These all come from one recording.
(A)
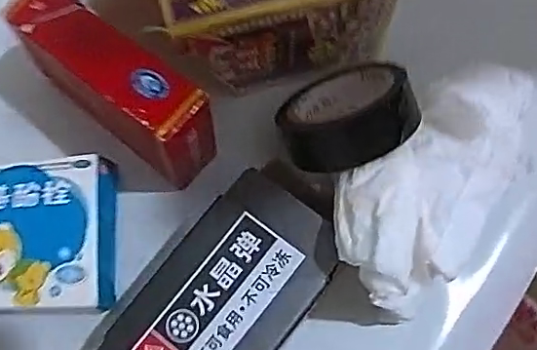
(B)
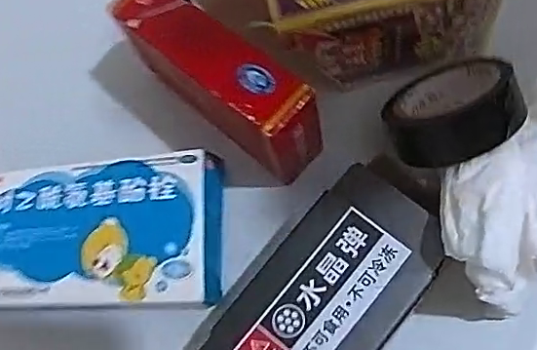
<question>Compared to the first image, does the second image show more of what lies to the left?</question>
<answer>Yes.</answer>
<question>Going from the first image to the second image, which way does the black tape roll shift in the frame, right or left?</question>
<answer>Right.</answer>
